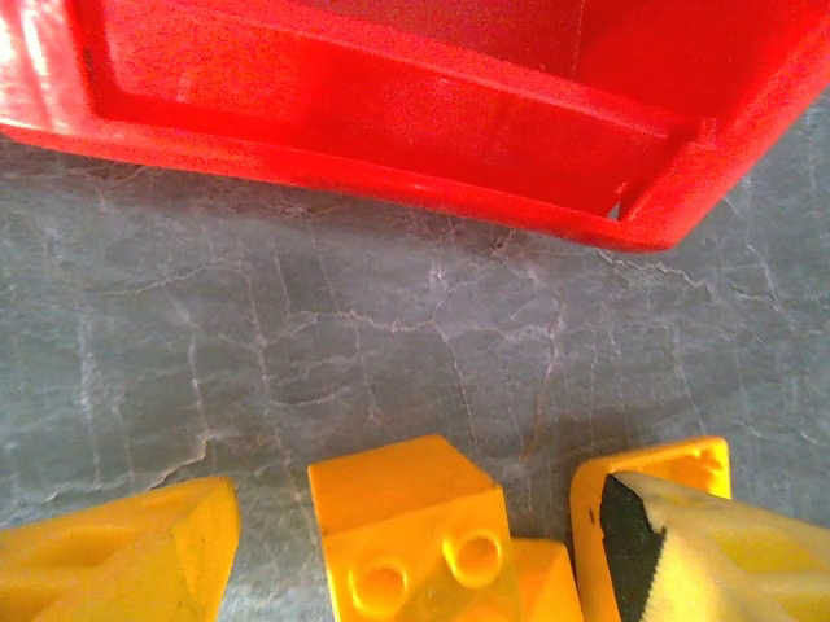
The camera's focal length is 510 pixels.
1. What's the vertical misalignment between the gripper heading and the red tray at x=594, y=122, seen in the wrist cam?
up 64 millimetres
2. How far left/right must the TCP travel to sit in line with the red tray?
right 29 millimetres
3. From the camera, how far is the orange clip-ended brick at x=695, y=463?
118 millimetres
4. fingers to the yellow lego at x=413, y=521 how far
10 millimetres
